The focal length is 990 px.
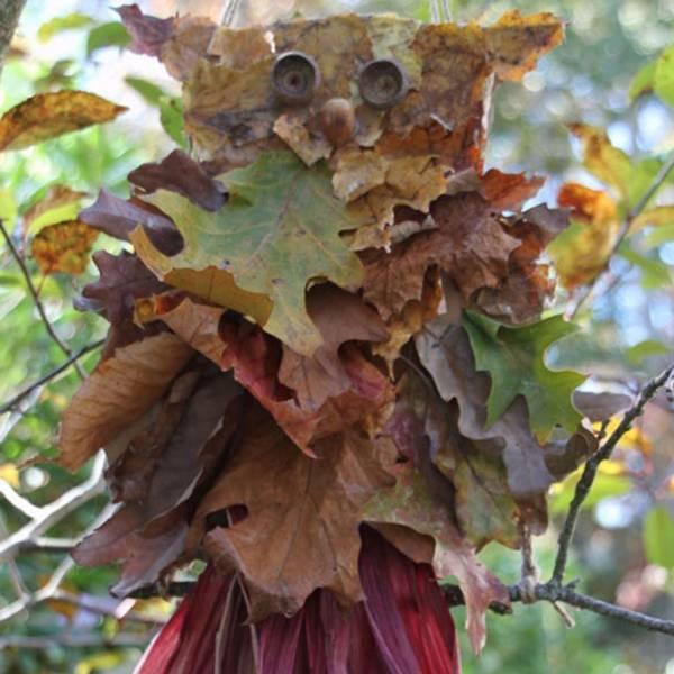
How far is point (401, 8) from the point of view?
17.8 feet

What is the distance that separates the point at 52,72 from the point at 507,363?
0.56 m

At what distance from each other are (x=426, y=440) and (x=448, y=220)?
130 millimetres

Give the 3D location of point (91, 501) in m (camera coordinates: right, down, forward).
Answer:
(-0.39, 0.26, 1.57)

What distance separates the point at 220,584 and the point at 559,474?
215mm

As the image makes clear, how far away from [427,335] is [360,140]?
0.40ft

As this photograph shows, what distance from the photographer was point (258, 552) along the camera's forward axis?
1.69 ft

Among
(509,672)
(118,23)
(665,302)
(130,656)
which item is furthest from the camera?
(665,302)

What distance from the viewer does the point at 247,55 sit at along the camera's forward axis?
623 mm

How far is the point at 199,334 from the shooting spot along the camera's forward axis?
50cm

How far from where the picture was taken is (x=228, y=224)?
56cm

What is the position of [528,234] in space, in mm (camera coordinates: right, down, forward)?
(119, -64, 616)

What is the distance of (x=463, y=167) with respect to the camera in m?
0.60

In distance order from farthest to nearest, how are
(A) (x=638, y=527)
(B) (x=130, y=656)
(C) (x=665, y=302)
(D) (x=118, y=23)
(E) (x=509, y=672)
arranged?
(A) (x=638, y=527) → (C) (x=665, y=302) → (E) (x=509, y=672) → (B) (x=130, y=656) → (D) (x=118, y=23)

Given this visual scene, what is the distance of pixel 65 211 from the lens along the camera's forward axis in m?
0.98

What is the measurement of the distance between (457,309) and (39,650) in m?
1.20

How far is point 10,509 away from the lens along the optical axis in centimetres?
160

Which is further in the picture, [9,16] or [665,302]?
[665,302]

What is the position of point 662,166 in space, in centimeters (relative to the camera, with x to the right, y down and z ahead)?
(29, -15, 88)

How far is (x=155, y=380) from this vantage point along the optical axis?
55cm

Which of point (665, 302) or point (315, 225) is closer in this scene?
point (315, 225)

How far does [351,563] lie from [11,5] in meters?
0.38

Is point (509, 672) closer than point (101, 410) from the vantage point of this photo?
No
